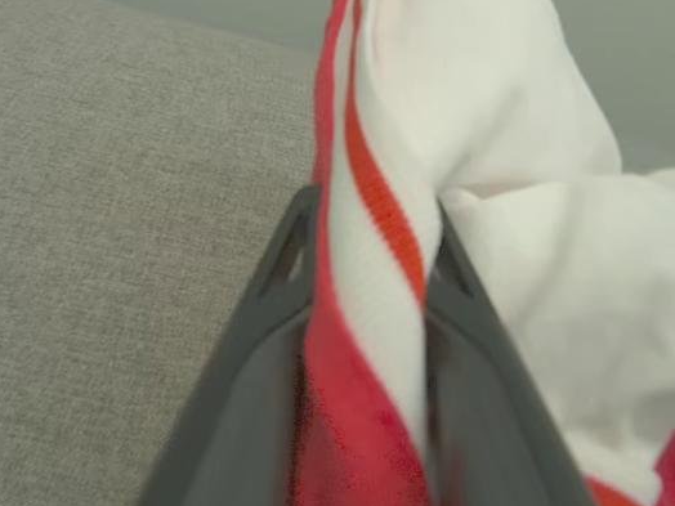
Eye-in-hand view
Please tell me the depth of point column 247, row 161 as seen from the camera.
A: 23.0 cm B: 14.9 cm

A

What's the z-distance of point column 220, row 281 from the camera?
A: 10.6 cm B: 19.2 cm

B

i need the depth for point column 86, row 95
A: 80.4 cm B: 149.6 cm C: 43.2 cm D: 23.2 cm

D

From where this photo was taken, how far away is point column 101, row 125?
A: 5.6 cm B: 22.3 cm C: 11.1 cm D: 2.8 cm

B

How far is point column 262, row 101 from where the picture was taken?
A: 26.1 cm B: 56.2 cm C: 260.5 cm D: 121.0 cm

A

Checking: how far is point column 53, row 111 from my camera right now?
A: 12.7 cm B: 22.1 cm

B

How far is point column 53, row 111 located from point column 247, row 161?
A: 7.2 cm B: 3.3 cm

A

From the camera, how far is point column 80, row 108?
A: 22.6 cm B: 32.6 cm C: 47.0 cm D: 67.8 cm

A

